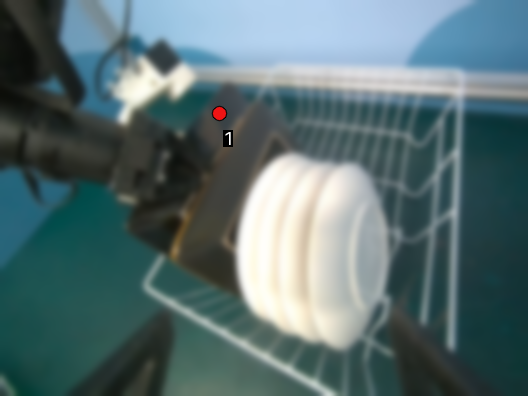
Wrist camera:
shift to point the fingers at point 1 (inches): left: 2.6, up: 1.4
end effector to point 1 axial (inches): 9.3
